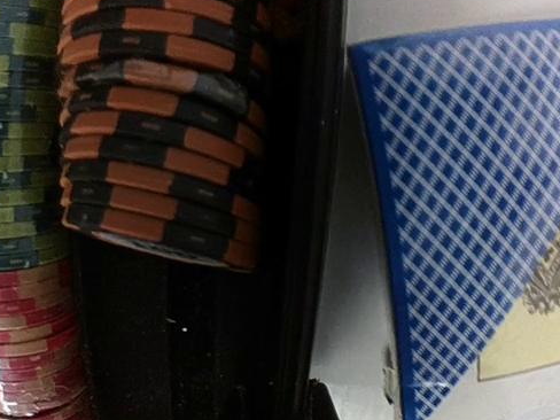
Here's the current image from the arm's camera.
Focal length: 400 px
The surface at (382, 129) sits 6.9 cm from the camera.
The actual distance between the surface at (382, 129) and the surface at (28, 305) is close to 8.0 cm.
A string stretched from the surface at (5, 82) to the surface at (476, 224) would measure 9.4 cm.
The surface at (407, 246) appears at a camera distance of 7.2 cm.
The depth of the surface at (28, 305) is 7.1 cm.
